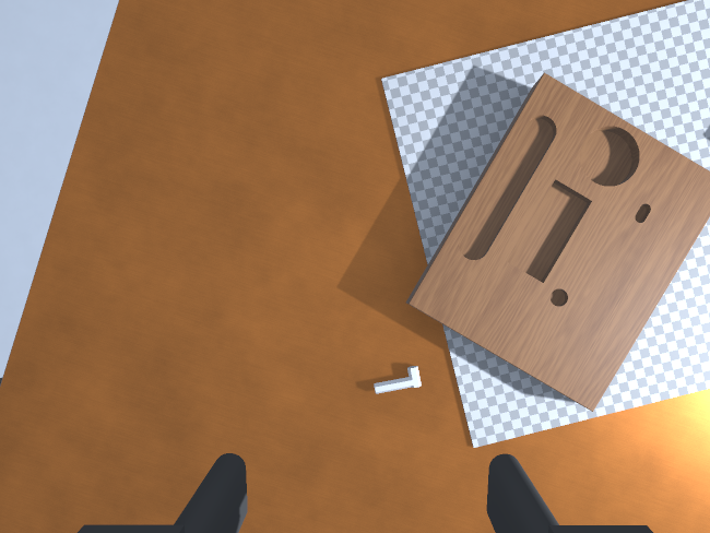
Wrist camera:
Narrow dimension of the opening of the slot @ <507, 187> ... 2.4 cm
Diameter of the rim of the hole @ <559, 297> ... 1.4 cm
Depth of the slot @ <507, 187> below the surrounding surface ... 0.6 cm
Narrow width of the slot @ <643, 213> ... 0.9 cm
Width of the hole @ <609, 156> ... 4.7 cm
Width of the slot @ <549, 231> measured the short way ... 3.4 cm
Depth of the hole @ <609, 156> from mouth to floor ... 1.0 cm
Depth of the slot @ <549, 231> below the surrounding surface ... 0.7 cm
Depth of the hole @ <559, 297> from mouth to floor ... 0.5 cm
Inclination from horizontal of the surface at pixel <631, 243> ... 0 degrees
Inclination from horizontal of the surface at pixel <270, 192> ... 0 degrees
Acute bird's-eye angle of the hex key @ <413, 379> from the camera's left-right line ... 11 degrees
